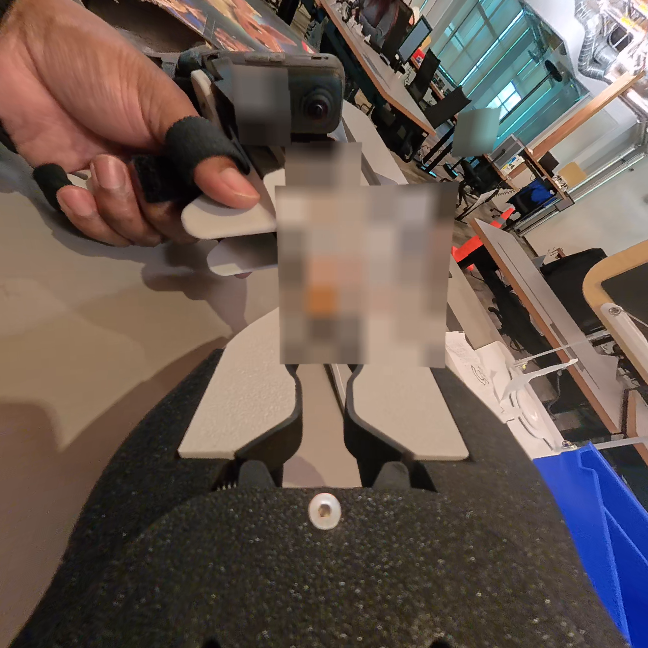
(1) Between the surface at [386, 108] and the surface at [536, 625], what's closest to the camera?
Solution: The surface at [536, 625].
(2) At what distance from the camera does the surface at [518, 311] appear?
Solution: About 164.9 cm.
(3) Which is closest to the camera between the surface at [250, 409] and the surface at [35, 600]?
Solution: The surface at [250, 409].
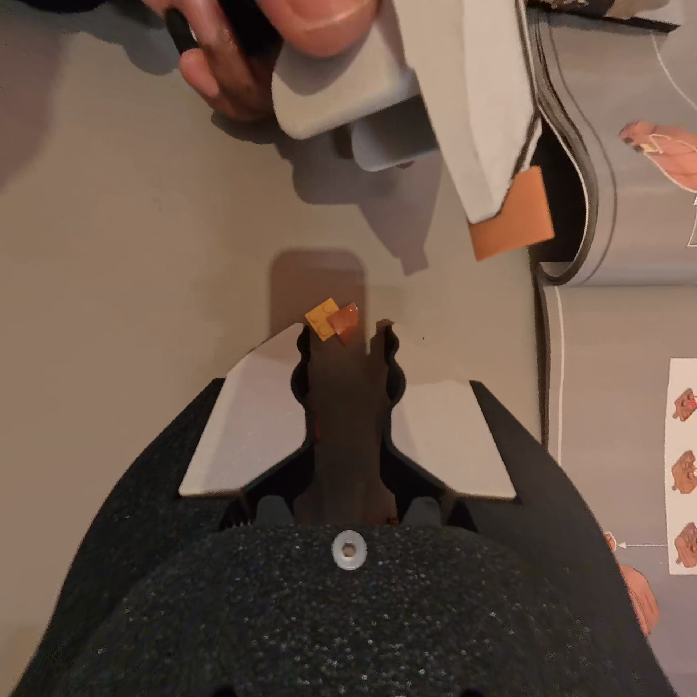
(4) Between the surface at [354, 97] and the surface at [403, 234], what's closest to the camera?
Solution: The surface at [354, 97].
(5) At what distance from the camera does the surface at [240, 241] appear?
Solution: About 15.0 cm.
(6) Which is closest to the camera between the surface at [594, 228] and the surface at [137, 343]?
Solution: The surface at [594, 228].
